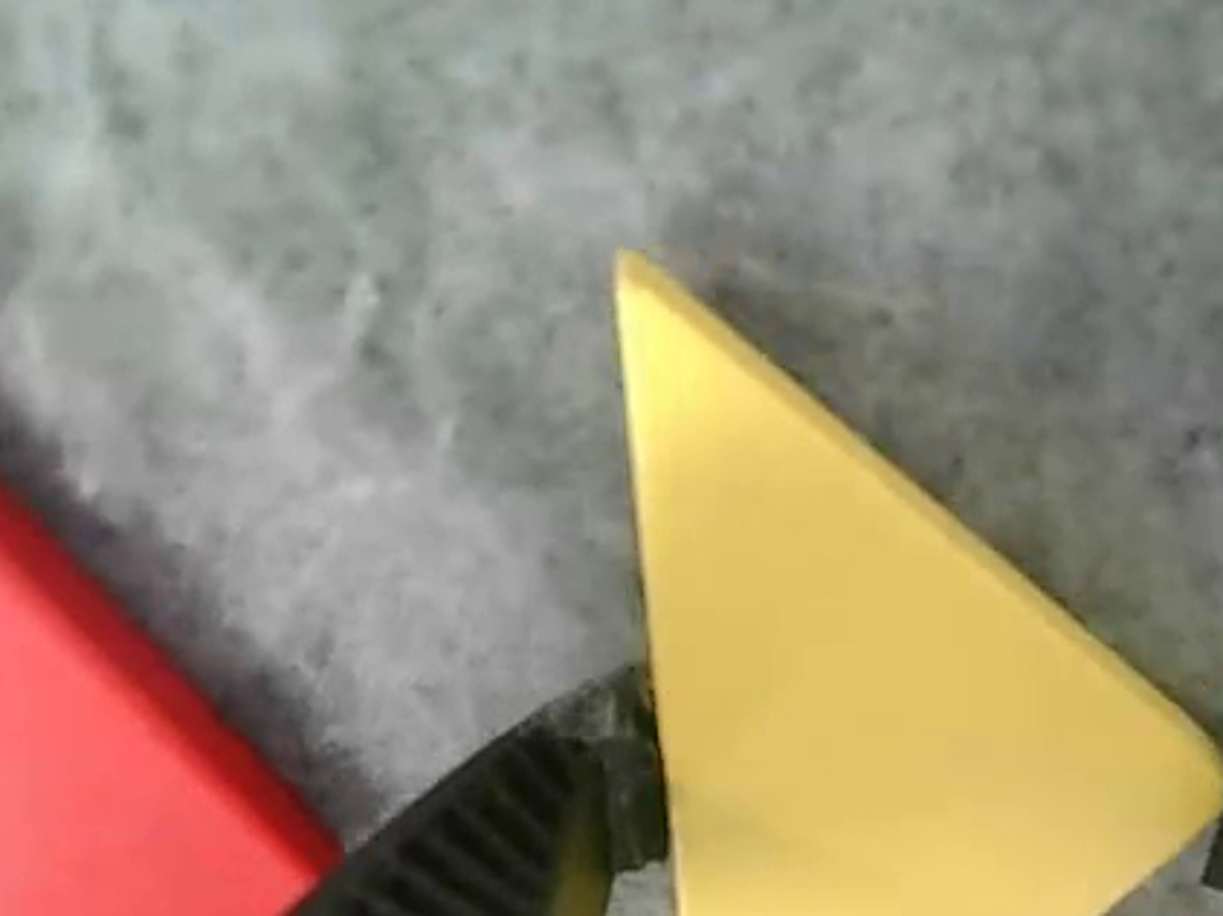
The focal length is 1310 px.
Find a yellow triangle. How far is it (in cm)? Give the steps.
Position in the image: (920, 778)
Edge pixels: (662, 728), (1143, 679)
Size in the image = √((1143 − 662)² + (728 − 679)²) = 483 px
Physical size ≈ 3.9 cm
Distance = focal length × physical size / size in the image = 1310 × 3.9 / 483 = 10.6 cm
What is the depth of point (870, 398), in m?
0.103
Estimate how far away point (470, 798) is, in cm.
10.1
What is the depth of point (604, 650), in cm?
11.1
